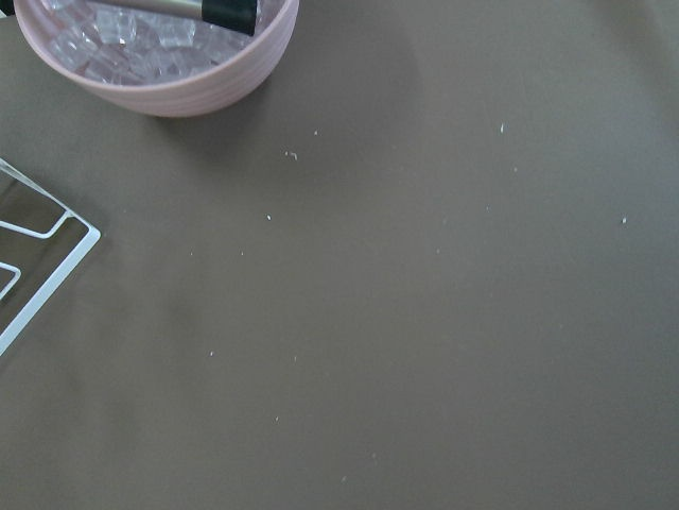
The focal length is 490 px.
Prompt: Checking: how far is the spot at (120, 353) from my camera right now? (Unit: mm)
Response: 361 mm.

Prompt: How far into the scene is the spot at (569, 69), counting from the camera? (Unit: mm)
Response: 398 mm.

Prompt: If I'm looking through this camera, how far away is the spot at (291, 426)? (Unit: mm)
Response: 341 mm.

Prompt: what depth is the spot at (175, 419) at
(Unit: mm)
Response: 347 mm.

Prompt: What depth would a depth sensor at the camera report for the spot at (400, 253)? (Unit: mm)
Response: 368 mm.

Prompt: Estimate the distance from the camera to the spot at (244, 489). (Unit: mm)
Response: 332 mm.

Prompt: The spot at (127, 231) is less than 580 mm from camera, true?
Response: Yes.

